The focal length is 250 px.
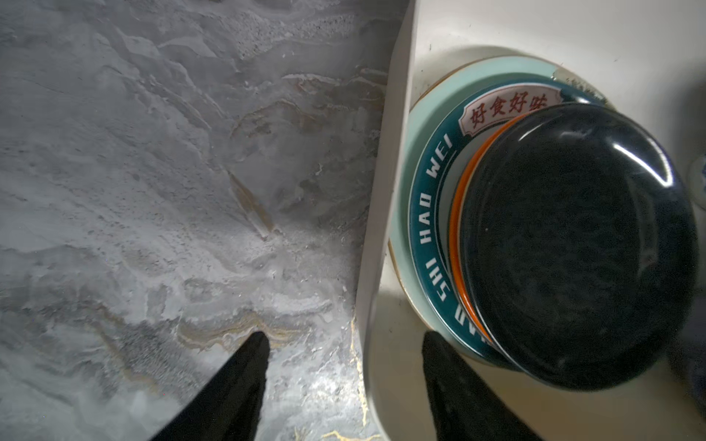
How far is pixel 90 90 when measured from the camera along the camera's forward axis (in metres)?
0.166

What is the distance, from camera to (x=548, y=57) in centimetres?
19.7

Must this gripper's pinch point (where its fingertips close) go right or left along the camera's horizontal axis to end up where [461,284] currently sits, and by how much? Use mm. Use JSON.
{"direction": "right", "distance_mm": 65}

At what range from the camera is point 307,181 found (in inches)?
7.02

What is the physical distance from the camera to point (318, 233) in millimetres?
178

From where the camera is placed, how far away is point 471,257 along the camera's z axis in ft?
0.431

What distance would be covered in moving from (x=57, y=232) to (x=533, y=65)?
1.102 feet

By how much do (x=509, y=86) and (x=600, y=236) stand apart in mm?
103

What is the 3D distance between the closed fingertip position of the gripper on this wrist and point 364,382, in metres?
0.019

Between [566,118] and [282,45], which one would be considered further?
[282,45]

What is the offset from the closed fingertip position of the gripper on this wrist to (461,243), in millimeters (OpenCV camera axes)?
(61, -33, 38)

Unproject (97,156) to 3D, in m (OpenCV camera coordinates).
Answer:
(-0.167, -0.031, 0.165)

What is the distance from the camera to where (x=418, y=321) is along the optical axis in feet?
0.589

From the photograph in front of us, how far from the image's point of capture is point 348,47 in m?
0.185

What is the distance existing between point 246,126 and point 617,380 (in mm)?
261

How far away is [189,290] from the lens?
16.7 centimetres

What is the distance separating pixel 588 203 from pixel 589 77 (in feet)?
0.402

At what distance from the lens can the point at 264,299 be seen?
0.172 m

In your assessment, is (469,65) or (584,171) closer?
(584,171)

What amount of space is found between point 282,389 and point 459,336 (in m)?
0.123

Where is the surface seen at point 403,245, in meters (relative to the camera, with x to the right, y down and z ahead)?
(0.035, 0.022, 0.157)

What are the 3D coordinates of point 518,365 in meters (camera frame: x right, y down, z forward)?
(0.091, 0.078, 0.131)

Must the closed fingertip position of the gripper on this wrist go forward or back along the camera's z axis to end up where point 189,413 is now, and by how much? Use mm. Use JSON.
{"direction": "back", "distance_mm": 34}

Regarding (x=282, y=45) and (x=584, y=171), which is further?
(x=282, y=45)

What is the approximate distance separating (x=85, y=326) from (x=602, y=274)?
1.056 feet
